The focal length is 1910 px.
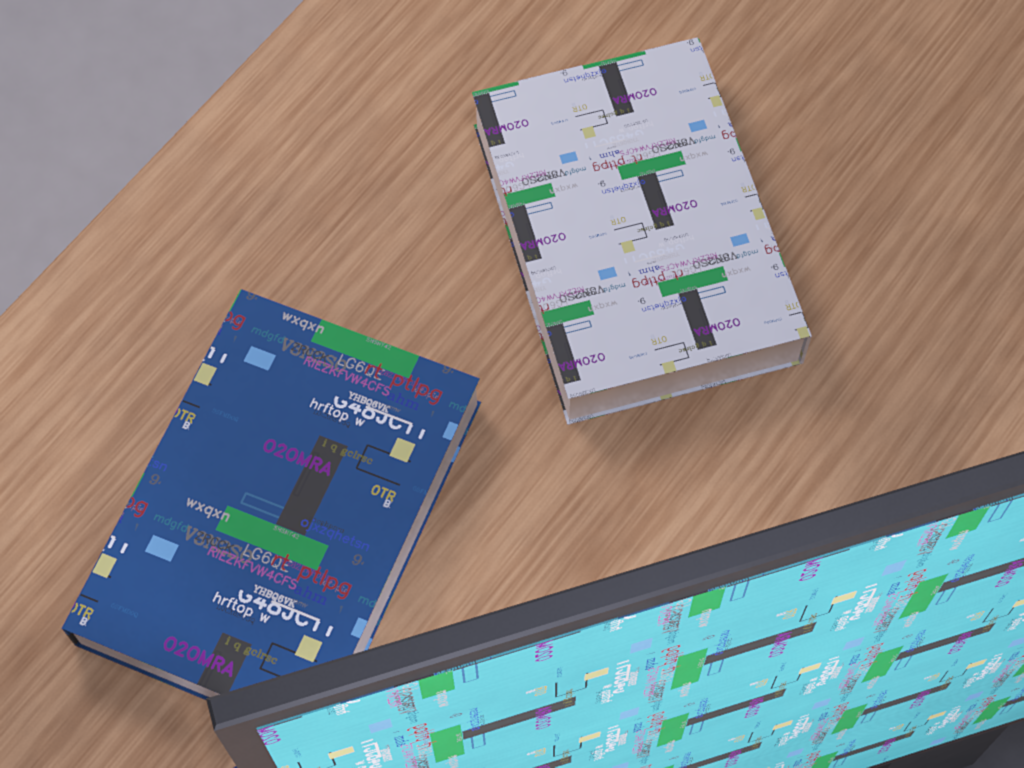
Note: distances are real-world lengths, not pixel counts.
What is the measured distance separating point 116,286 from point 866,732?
508 mm

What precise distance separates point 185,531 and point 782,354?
316 mm

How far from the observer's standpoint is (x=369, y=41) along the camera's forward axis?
42.70 inches

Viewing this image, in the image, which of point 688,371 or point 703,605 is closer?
point 703,605

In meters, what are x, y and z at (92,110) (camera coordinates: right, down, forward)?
(-0.415, -0.271, 1.891)

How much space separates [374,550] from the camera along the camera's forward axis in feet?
3.044

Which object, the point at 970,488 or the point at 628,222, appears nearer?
the point at 970,488

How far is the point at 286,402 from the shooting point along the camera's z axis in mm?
960

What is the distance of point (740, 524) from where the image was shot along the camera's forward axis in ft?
3.161

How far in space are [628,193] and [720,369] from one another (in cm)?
10.6

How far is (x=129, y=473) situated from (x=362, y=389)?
0.424ft

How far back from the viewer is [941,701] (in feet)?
2.230

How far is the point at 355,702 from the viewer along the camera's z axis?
45.3 centimetres

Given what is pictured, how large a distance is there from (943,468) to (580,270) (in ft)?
0.693

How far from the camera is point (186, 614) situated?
91.6 cm

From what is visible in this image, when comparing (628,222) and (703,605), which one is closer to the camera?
(703,605)

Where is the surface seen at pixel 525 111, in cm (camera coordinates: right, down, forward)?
(0.7, -14.6, 102.5)

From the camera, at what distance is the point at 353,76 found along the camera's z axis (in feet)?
3.528

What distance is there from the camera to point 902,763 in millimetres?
838

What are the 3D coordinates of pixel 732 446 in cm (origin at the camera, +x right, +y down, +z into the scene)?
(11.3, 3.2, 98.1)

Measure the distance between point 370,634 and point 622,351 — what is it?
0.622ft
